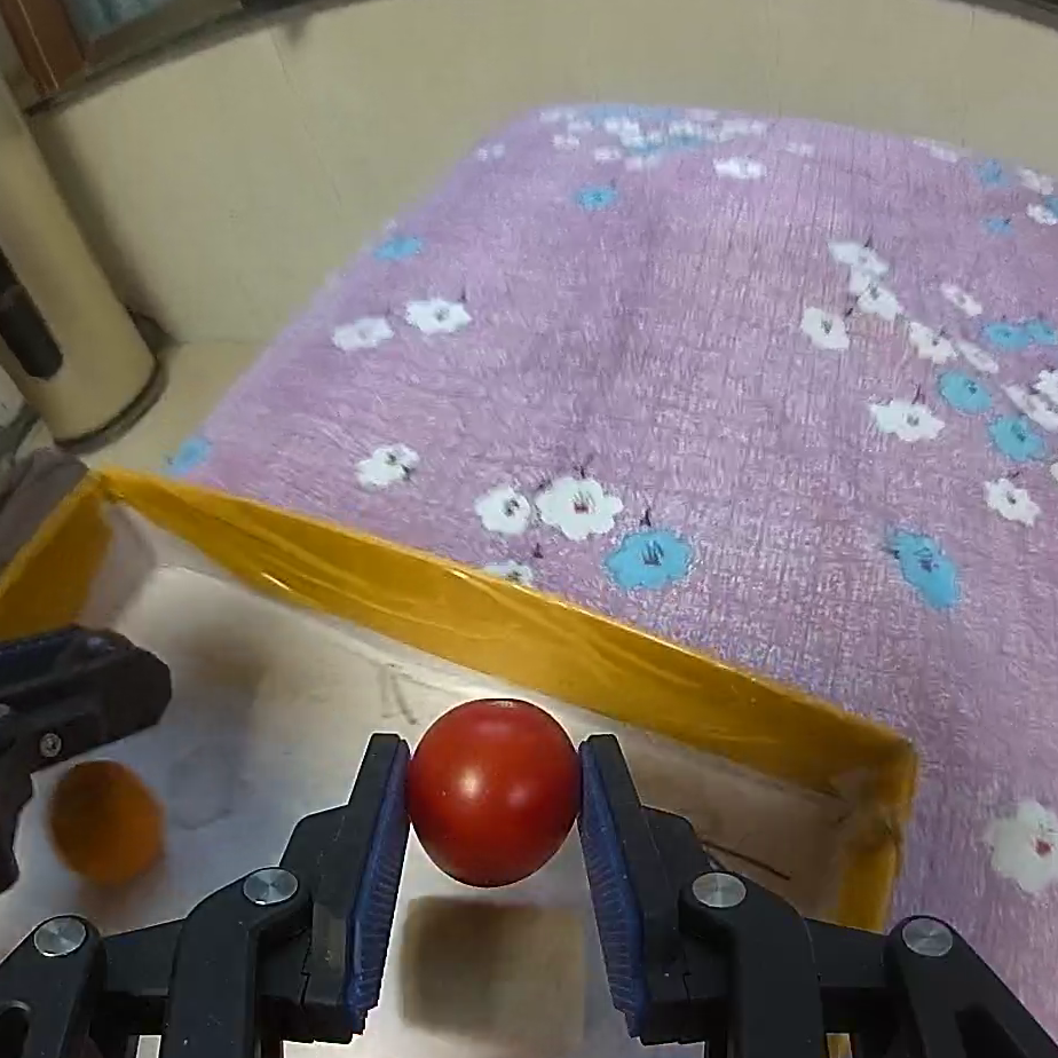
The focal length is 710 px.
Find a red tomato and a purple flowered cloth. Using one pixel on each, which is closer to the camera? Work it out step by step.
Red tomato: pixel (492, 778), depth ≈ 10.3 cm
Purple flowered cloth: pixel (893, 426), depth ≈ 20.6 cm
Comparison: 10.3 < 20.6
Closer: red tomato
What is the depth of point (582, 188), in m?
0.326
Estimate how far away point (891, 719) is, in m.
0.153
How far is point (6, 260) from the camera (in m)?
1.191
